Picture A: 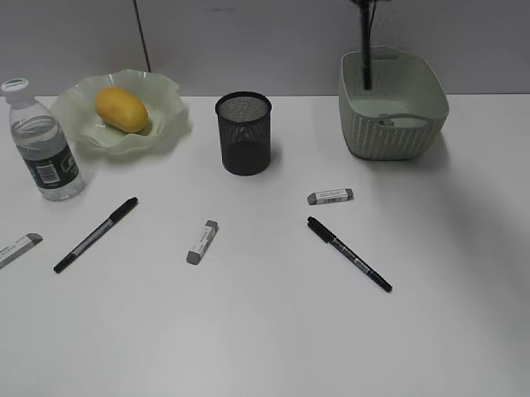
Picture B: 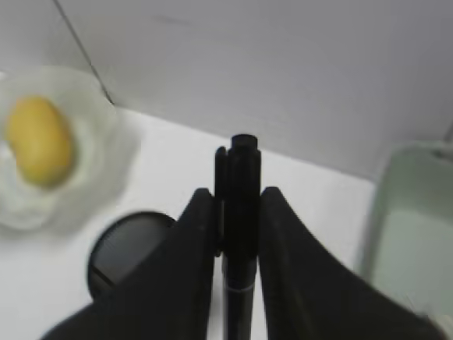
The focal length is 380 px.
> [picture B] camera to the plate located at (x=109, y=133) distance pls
456mm
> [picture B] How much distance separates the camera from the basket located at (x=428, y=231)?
371mm
